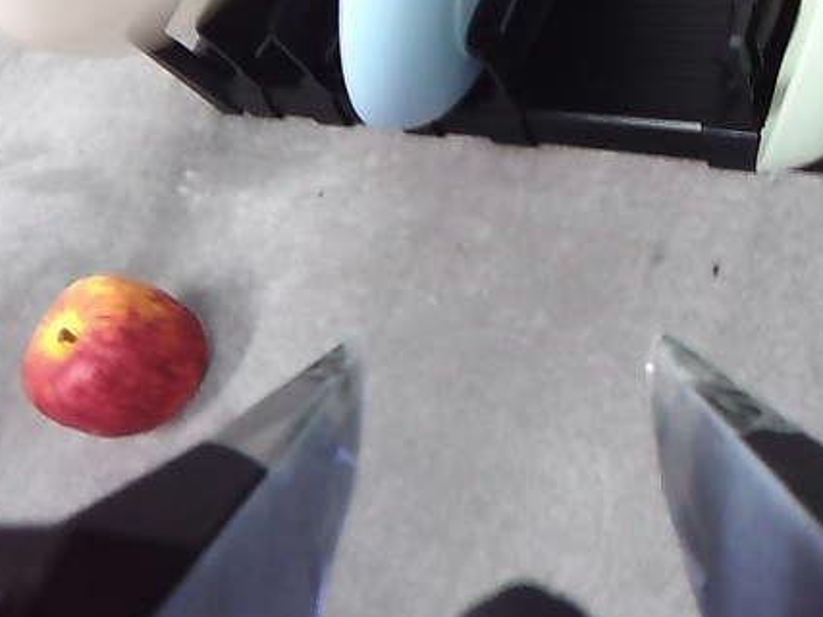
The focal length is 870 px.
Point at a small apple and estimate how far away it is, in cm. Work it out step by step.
Location: (116, 353)
Edge pixels: (38, 320), (193, 398)
Size in the image = sqrt((193 - 38)^2 + (398 - 320)^2) = 174 px
Physical size ≈ 7.9 cm
Depth = focal length * physical size / size in the image = 870 * 7.9 / 174 = 39.5 cm
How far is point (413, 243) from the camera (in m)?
0.410
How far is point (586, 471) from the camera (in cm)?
32.3
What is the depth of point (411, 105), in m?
0.344
